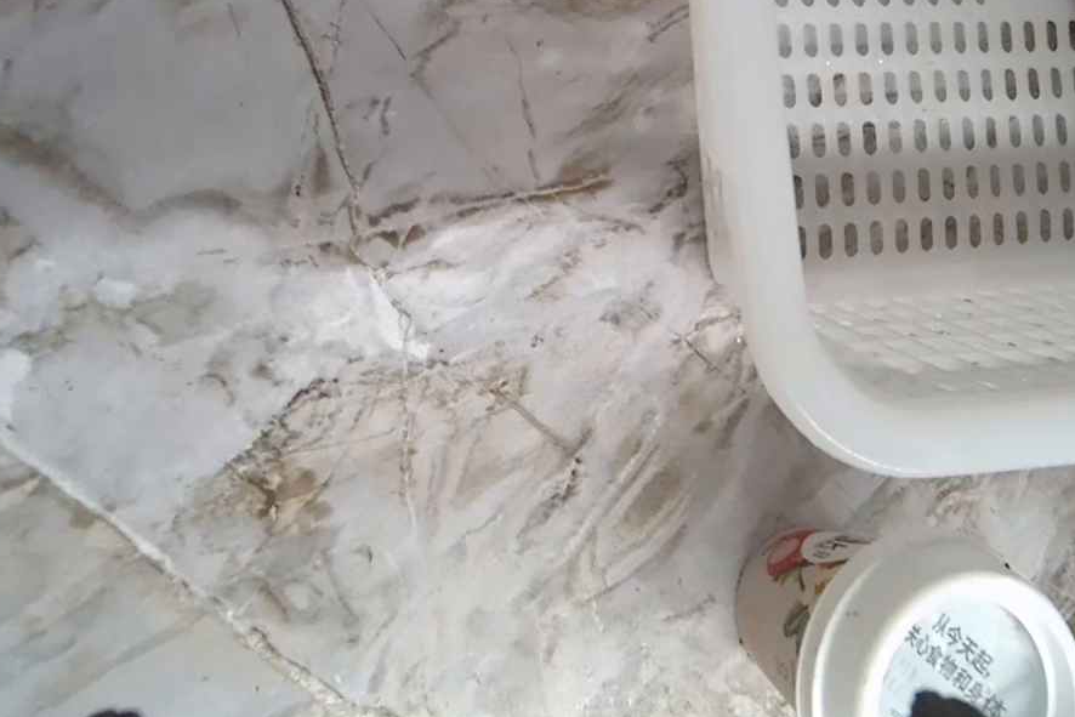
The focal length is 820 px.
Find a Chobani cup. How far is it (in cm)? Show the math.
Pixel: (863, 621)
Opposite edges: (796, 710), (1052, 604)
Size in the image = √((1052 − 796)² + (710 − 604)²) = 277 px
Actual size ≈ 6.6 cm
Depth = focal length × actual size / size in the image = 820 × 6.6 / 277 = 19.5 cm
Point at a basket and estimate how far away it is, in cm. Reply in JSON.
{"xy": [968, 186], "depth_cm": 28.3}
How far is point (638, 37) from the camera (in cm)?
26.5
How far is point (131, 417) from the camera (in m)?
0.23
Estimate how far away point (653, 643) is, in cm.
25.8
